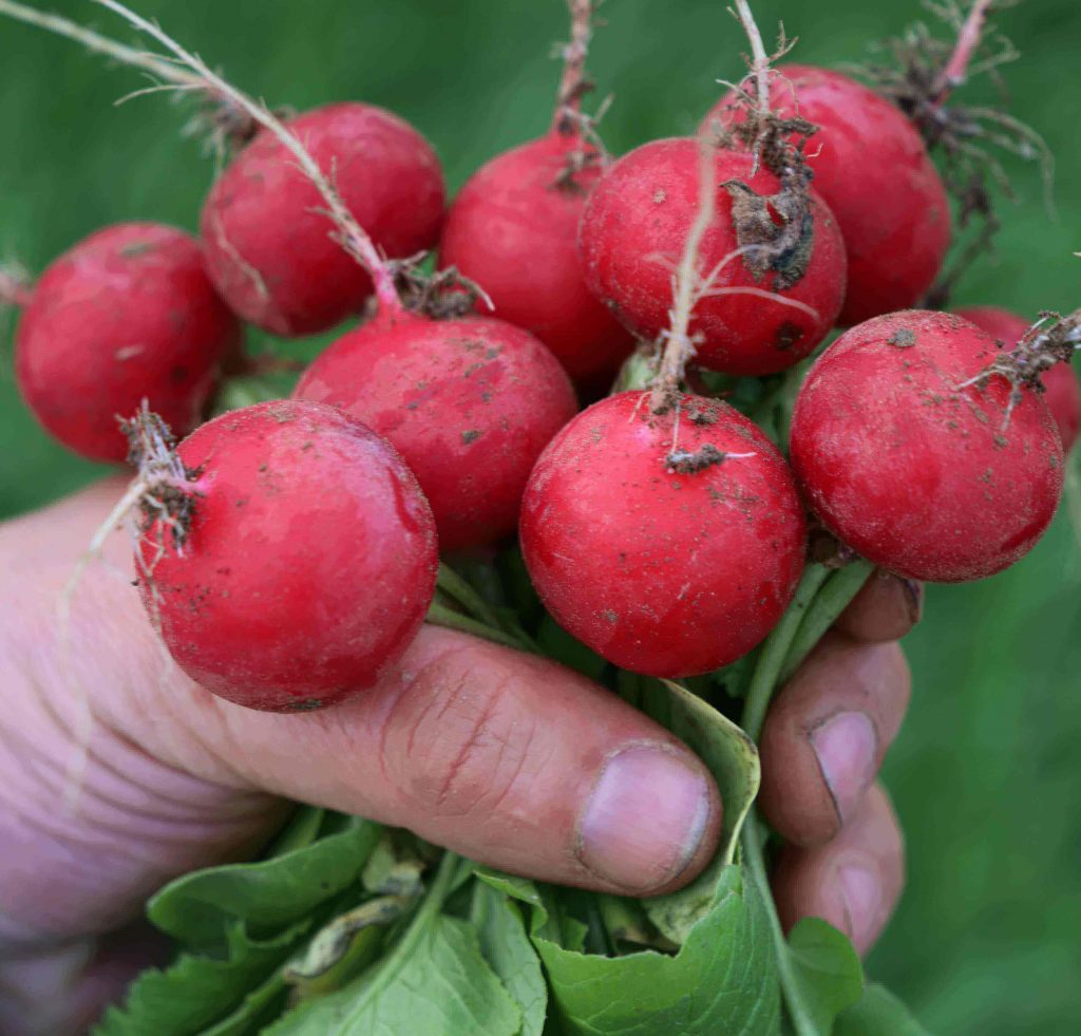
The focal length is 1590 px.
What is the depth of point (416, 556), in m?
0.19
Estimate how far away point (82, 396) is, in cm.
26.6
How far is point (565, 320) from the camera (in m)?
0.23
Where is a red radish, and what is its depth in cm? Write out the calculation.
Position in the image: (290, 557)
Endpoints: (257, 707), (325, 408)
Apparent size = √((325 - 257)² + (707 - 408)²) = 307 px
Actual size ≈ 3.6 cm
Distance from the camera = focal length · actual size / apparent size = 1590 · 3.6 / 307 = 18.6 cm
